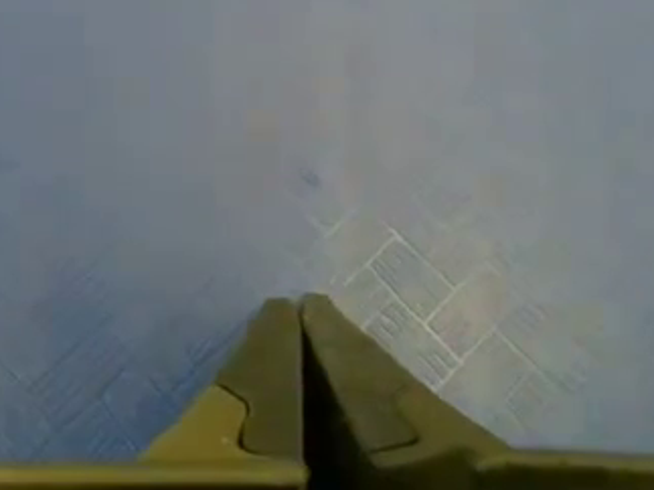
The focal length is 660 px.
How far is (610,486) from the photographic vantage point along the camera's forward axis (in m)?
0.04

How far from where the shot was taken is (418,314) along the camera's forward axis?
10.1cm

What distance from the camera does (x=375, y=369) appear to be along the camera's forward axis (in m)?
0.08

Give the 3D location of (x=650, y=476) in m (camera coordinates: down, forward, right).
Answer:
(0.012, 0.038, 0.017)

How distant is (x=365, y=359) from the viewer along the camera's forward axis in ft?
0.27

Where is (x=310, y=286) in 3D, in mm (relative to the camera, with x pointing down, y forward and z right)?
(6, 100, -3)

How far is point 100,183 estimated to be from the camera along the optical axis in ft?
0.32

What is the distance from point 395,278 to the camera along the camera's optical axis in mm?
102

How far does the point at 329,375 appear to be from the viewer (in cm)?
7.9

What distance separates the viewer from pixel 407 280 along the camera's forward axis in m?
0.10

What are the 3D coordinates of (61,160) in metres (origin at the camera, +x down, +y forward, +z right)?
(-0.013, 0.098, -0.042)

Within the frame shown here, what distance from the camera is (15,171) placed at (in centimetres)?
9.6
